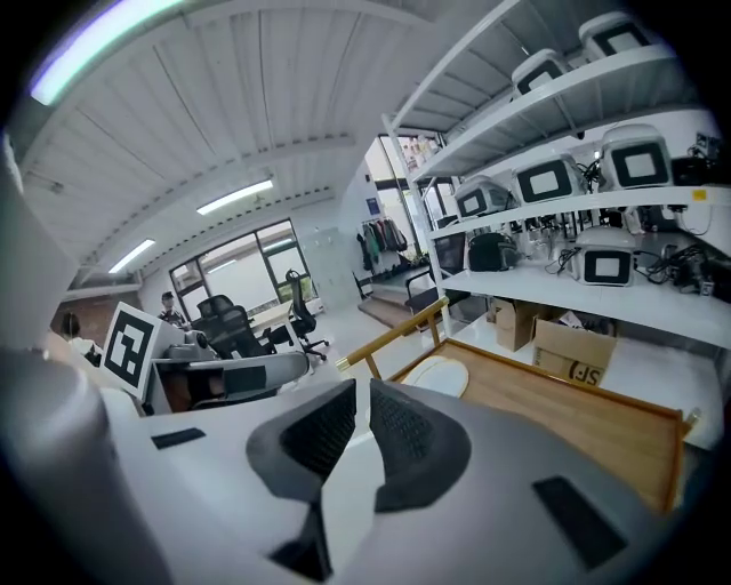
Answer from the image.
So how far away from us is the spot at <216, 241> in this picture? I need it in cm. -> 329.7 centimetres
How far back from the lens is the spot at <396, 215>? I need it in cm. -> 478.5 centimetres
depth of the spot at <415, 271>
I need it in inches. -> 159.7 inches
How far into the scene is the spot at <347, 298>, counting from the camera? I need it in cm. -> 392.3 centimetres
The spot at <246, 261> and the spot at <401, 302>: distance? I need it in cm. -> 378.0 centimetres
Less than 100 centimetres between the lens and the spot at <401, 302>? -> No
